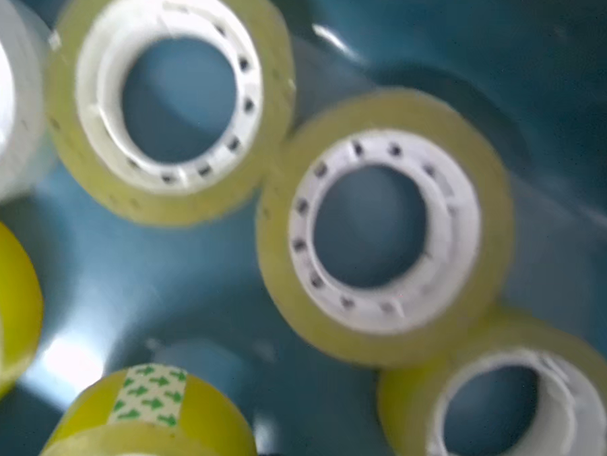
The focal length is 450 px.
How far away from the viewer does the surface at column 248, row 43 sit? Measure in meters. 0.085
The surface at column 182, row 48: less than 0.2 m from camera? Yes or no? Yes.
